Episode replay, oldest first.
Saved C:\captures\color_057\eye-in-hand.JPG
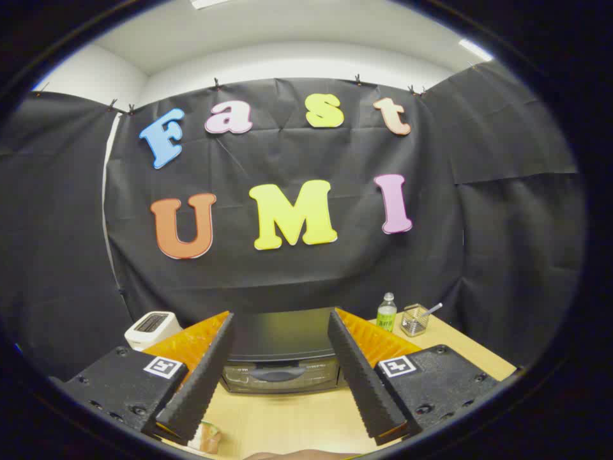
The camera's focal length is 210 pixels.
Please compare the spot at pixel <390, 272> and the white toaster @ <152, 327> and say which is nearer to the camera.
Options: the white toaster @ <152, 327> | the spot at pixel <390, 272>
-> the white toaster @ <152, 327>
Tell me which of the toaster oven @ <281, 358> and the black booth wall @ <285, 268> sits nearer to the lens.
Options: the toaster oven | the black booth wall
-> the toaster oven
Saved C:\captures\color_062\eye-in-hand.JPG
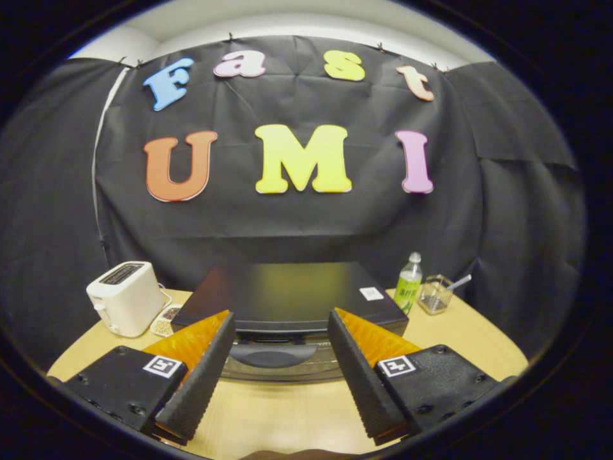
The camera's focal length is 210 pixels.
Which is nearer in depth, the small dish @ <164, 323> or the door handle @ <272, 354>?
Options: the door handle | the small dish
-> the door handle
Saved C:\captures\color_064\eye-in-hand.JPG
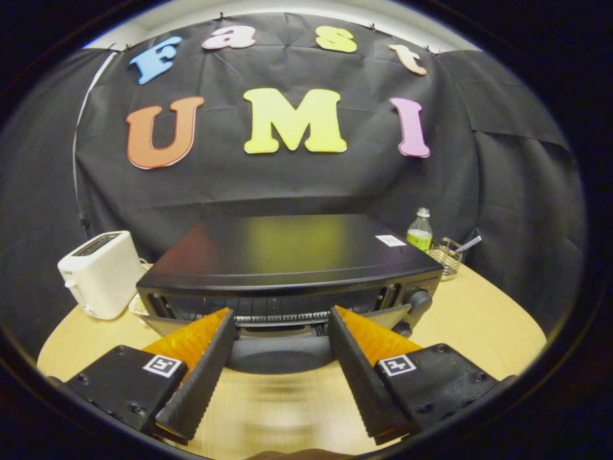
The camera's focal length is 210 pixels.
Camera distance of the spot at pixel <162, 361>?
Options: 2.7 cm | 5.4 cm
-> 5.4 cm
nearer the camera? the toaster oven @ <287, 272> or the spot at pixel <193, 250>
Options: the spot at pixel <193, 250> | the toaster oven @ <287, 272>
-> the toaster oven @ <287, 272>
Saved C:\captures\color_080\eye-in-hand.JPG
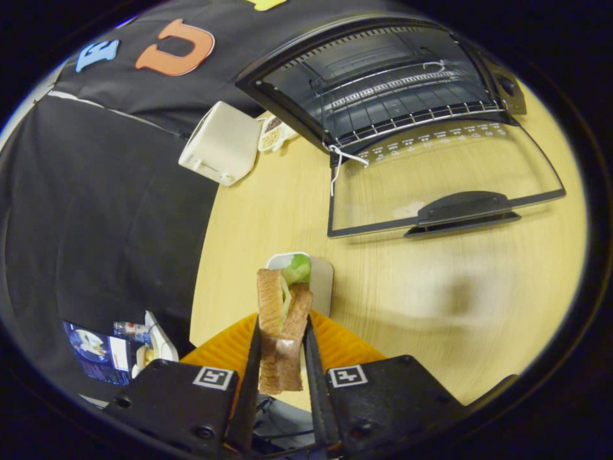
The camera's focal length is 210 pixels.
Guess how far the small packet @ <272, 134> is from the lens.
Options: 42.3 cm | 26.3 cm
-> 42.3 cm
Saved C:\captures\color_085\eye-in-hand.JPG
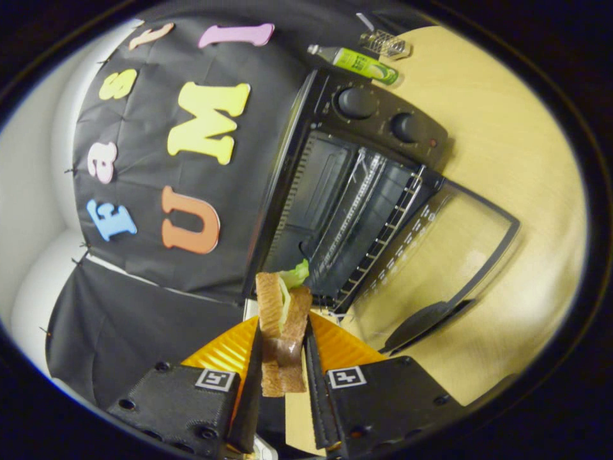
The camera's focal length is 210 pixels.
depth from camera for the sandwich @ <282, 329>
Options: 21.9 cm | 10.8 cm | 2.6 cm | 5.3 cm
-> 10.8 cm
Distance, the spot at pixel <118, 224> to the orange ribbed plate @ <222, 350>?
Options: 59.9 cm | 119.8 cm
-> 119.8 cm
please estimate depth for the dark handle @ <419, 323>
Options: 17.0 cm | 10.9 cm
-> 17.0 cm
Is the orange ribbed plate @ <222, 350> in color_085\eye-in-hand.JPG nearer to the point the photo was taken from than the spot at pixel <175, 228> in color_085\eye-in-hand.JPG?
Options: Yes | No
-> Yes
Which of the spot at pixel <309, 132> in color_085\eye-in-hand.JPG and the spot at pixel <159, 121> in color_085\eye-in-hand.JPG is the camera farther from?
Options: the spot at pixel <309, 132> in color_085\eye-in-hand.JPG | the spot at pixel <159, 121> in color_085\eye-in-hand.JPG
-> the spot at pixel <159, 121> in color_085\eye-in-hand.JPG
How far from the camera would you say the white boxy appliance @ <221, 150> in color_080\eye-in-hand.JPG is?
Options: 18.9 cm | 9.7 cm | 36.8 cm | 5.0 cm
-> 36.8 cm
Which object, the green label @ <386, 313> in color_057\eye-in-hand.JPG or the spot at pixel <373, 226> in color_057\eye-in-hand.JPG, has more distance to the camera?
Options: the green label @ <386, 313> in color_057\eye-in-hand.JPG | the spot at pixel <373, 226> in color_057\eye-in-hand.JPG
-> the spot at pixel <373, 226> in color_057\eye-in-hand.JPG
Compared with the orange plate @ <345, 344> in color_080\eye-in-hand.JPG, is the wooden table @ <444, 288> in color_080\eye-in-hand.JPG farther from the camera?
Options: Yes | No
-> Yes
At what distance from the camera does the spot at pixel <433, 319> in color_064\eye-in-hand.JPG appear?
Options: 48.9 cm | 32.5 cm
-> 32.5 cm
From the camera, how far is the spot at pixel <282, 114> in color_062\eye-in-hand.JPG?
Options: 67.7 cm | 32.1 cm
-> 67.7 cm
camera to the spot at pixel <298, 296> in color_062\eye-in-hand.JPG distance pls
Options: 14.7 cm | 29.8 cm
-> 29.8 cm
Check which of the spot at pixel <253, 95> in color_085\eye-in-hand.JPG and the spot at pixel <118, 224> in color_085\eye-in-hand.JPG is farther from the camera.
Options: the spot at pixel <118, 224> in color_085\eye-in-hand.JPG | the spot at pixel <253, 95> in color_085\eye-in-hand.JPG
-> the spot at pixel <118, 224> in color_085\eye-in-hand.JPG
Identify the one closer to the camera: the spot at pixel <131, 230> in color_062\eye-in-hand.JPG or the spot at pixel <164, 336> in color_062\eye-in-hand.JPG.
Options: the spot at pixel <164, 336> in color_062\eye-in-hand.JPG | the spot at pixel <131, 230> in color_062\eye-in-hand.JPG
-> the spot at pixel <164, 336> in color_062\eye-in-hand.JPG
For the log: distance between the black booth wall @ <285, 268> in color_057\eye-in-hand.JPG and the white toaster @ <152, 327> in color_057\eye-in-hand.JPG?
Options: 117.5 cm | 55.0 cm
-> 55.0 cm
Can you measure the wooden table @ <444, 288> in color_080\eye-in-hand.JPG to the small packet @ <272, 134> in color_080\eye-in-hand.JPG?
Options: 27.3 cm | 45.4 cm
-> 45.4 cm
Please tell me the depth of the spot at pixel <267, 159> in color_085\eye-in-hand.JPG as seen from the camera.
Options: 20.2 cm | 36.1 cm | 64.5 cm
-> 64.5 cm
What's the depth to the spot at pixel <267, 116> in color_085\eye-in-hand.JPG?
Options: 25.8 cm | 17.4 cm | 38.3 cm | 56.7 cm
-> 56.7 cm
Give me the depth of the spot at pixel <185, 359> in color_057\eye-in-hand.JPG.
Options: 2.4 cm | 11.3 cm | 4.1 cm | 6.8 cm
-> 6.8 cm
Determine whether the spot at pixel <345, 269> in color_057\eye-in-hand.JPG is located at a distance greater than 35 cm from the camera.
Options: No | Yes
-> Yes
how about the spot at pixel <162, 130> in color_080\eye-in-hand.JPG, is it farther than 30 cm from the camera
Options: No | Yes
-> Yes
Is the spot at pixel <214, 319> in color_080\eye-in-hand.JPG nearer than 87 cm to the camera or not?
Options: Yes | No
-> Yes
